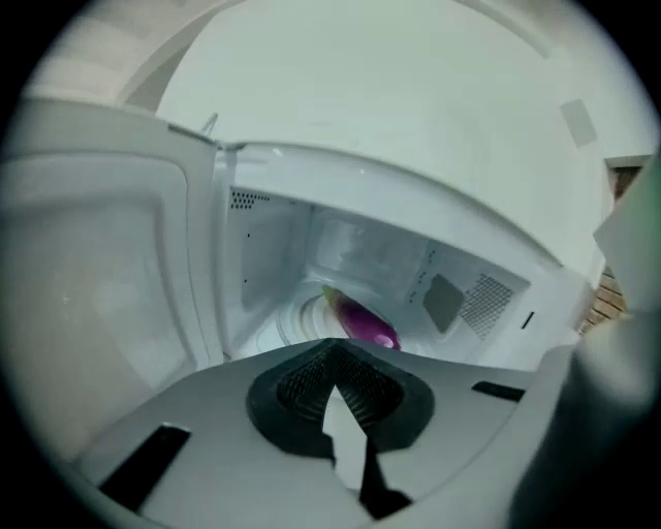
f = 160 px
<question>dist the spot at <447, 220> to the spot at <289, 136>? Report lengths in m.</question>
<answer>Straight line: 0.113 metres.</answer>
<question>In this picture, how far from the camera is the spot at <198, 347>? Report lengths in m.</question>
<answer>0.119 metres or so.</answer>
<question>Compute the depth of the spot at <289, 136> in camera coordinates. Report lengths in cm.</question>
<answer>8.2 centimetres.</answer>
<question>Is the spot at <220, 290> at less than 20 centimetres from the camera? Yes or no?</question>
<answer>Yes</answer>
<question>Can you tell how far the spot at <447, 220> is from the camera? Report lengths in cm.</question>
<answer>8.2 centimetres.</answer>
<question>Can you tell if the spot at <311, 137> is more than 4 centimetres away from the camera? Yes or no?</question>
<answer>Yes</answer>
